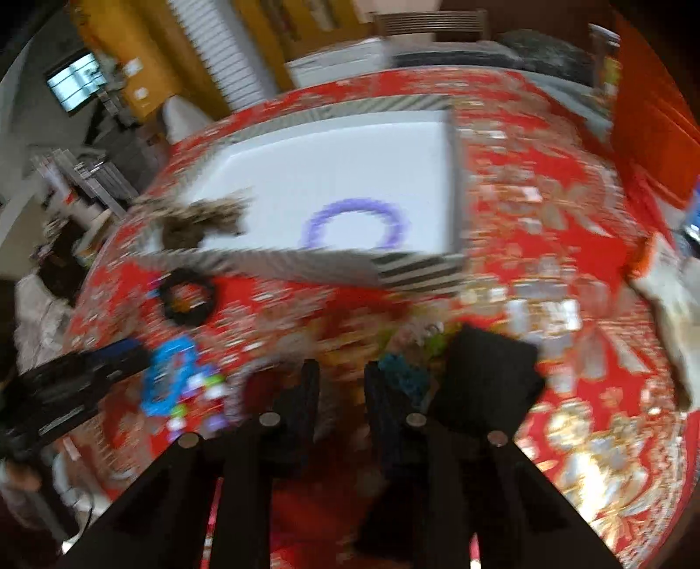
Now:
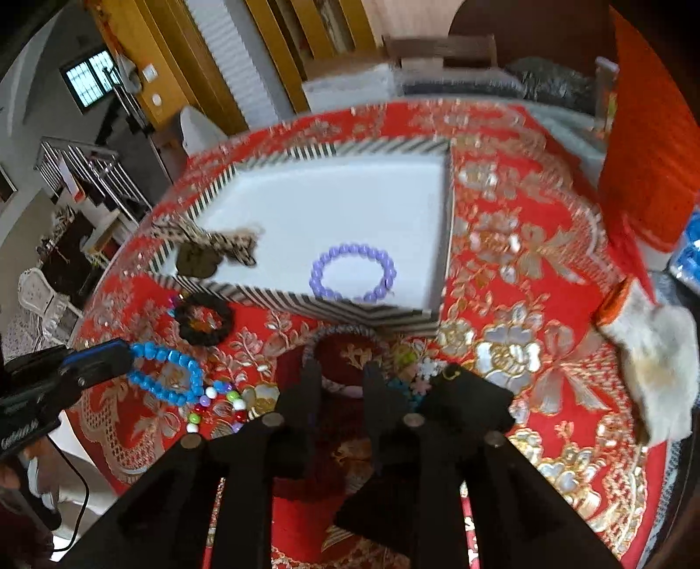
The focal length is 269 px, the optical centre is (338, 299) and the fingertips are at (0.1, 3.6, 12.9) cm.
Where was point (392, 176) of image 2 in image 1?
[390, 134]
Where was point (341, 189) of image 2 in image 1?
[336, 150]
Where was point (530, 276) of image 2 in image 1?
[553, 228]
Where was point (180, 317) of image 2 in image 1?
[164, 299]
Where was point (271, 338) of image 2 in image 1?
[262, 311]
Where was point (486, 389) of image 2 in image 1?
[518, 359]
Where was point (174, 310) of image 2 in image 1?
[158, 293]
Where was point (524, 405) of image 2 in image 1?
[569, 370]
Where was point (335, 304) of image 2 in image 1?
[337, 261]
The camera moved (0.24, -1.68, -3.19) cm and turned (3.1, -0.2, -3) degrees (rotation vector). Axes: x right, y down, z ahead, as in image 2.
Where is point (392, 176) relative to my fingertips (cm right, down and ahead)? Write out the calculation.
In image 1: (390, 134)
Lens distortion: too large to triangulate
Estimated depth ~ 28.4 cm
Right of the camera ~ 6.3 cm
Down from the camera ~ -14.3 cm
Offset = (right, down, depth) - fingertips = (6.3, -14.3, 28.4) - (0.1, 3.6, 12.9) = (6.2, -17.9, 15.5) cm
Would closing now pinch that exact spot? no
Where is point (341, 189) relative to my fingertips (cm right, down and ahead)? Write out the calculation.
In image 1: (336, 150)
Lens distortion: too large to triangulate
Estimated depth ~ 29.3 cm
Right of the camera ~ 0.4 cm
Down from the camera ~ -12.7 cm
Offset = (right, down, depth) - fingertips = (0.4, -12.7, 29.3) - (0.1, 3.6, 12.9) = (0.3, -16.3, 16.4) cm
Would closing now pinch that exact spot? no
